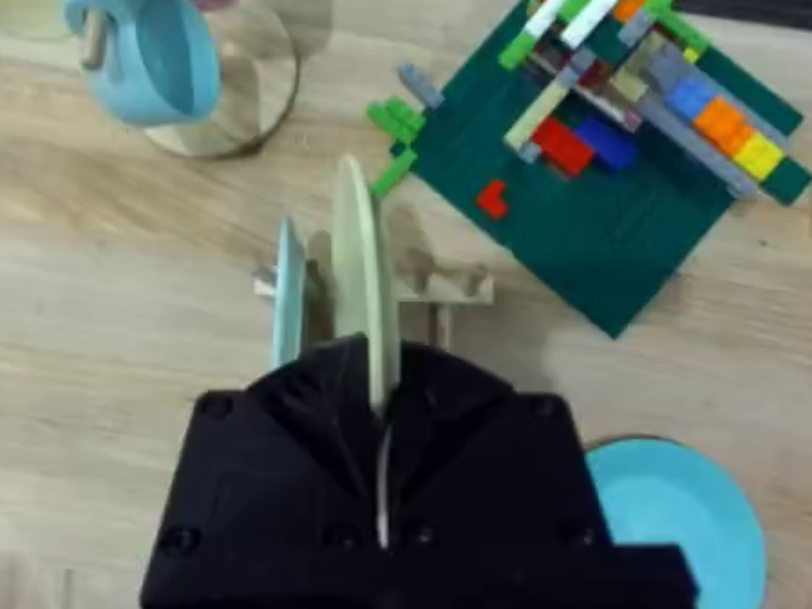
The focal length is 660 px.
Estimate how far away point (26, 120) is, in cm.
38.4
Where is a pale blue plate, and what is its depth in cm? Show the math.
Pixel: (675, 499)
Endpoints: (605, 444), (763, 593)
Size in pixels = √((763 - 605)² + (593 - 444)²) = 217 px
True size ≈ 10.4 cm
Distance from the camera = focal length × true size / size in pixels = 660 × 10.4 / 217 = 31.6 cm
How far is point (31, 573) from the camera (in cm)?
35.6
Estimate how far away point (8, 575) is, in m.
0.36
